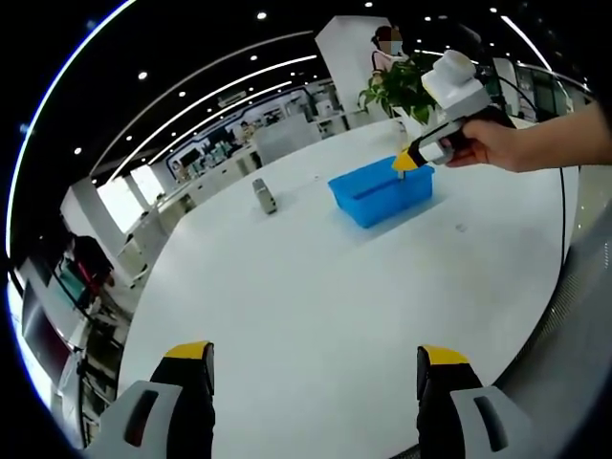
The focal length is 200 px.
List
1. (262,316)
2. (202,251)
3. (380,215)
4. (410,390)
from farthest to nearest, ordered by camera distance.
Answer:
(202,251) → (380,215) → (262,316) → (410,390)

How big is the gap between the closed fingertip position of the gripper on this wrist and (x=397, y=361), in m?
0.093

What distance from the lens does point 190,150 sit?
404.1 cm

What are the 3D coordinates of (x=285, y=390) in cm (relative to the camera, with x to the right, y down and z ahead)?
(-3.3, 14.5, 16.8)

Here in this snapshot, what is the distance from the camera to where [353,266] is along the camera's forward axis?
266 millimetres

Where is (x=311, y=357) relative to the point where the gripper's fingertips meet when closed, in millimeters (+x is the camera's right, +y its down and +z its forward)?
(-10, 55, 74)

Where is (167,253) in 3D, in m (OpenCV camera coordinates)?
(-0.567, 0.019, 0.612)

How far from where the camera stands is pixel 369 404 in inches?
5.29

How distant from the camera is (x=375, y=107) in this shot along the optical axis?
2.478m

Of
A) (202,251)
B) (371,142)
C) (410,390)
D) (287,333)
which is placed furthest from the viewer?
(371,142)

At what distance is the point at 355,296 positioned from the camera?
22.9 centimetres

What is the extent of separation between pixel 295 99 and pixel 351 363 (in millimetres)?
5910

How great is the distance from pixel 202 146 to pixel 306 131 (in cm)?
413.4

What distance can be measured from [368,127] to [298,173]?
631mm

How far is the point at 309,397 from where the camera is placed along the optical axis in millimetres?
156

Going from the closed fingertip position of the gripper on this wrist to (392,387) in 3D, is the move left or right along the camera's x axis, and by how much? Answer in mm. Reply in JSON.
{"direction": "right", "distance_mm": 63}

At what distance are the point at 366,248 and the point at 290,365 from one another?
0.607 feet

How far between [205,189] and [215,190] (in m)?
0.155

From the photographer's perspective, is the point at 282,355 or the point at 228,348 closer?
the point at 282,355

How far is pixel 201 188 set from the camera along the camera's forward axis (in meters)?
2.310

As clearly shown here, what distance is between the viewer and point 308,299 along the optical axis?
25.0 centimetres

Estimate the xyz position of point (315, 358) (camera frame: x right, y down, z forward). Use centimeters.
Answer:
(-0.3, 11.3, 18.8)

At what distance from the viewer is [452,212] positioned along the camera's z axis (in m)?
0.268

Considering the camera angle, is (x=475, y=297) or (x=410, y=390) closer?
(x=410, y=390)

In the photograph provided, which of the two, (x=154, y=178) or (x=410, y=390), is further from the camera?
(x=154, y=178)

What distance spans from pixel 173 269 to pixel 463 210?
2.328 ft

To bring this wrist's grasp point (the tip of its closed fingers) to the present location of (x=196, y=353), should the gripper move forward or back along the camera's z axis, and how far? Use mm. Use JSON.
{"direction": "back", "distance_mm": 40}
